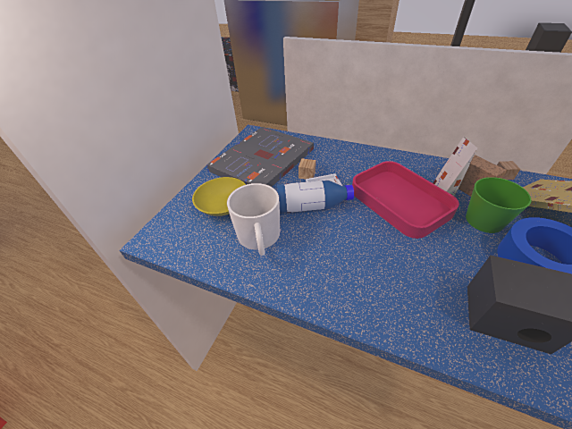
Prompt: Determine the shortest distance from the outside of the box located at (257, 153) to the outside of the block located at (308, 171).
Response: 1 in

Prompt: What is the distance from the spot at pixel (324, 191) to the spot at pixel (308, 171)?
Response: 4 in

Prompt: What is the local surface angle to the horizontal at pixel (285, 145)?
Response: 0 degrees

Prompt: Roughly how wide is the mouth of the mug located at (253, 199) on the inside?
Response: 3 in

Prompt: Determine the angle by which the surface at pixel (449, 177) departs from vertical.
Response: 14 degrees

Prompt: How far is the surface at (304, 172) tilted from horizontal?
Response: 90 degrees

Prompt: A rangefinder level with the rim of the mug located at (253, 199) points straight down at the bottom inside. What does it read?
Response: 3 in

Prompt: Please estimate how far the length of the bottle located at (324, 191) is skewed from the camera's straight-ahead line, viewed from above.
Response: 88 degrees

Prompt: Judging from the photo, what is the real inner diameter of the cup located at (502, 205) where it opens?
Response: 3 in

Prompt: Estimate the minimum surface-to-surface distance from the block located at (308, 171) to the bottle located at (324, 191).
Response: 2 in

